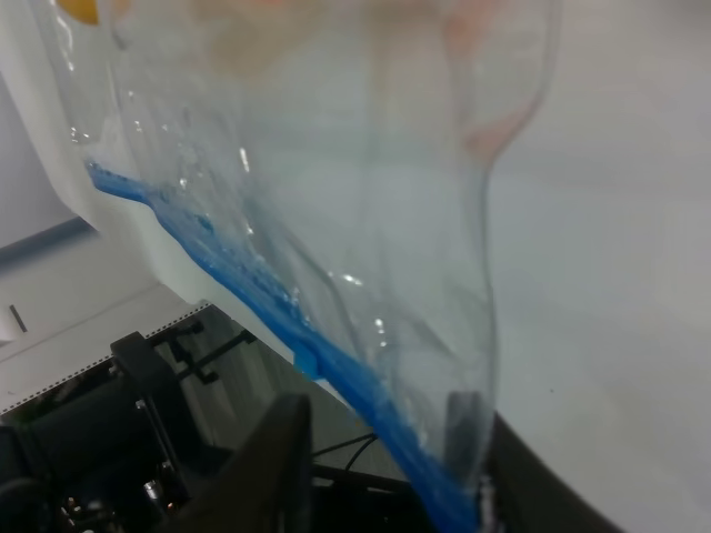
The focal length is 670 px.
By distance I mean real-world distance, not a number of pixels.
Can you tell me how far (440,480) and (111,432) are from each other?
53.0cm

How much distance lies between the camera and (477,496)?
85 mm

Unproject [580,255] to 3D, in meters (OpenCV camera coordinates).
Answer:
(0.060, -0.003, 0.185)

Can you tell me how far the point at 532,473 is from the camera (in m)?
0.091

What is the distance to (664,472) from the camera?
0.649 ft

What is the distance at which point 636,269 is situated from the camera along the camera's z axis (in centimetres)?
17.2

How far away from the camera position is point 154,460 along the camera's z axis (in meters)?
0.605

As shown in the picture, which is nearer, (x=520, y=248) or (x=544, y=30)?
(x=544, y=30)

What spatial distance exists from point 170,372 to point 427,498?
49.9 cm

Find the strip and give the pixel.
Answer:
[257,293]

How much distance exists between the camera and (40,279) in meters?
1.316

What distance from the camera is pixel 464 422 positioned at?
0.103 meters

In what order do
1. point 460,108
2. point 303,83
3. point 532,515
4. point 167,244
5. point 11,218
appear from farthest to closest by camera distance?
point 11,218, point 167,244, point 303,83, point 460,108, point 532,515

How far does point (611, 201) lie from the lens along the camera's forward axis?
0.551 ft

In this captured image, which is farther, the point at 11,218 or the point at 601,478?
the point at 11,218

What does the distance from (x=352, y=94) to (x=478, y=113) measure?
56 mm

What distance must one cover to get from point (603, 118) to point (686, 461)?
9.9 cm

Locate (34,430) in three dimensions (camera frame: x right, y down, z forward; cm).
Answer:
(-26.8, 13.5, 56.7)
